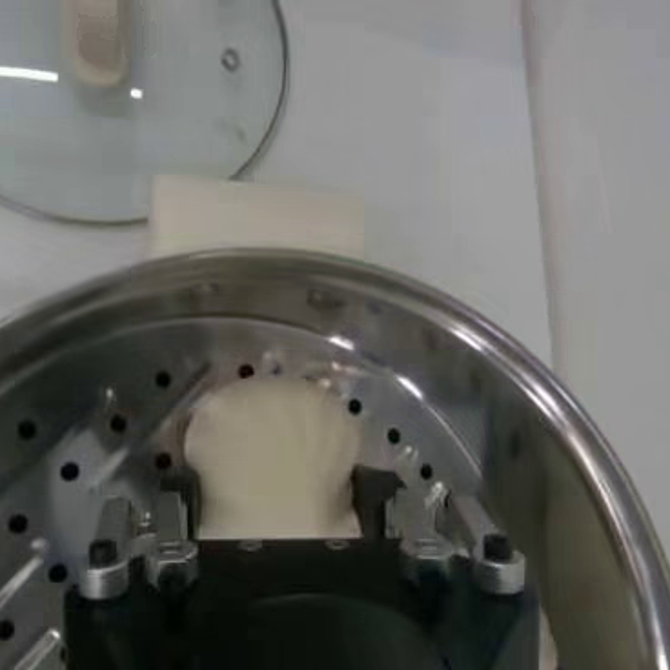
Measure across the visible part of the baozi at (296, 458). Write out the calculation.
True size ≈ 6.8 cm
Opposite edges: (186, 458), (357, 458)
Apparent size = 357 − 186 = 171 px
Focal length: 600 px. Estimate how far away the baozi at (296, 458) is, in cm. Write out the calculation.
Depth = focal length × true size ÷ apparent size = 600 × 6.8 ÷ 171 = 23.9 cm
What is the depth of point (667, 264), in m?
0.534
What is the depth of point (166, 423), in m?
0.242
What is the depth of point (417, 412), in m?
0.270
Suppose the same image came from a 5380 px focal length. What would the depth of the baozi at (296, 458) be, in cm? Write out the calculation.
Depth = focal length × true size ÷ apparent size = 5380 × 6.8 ÷ 171 = 213.9 cm
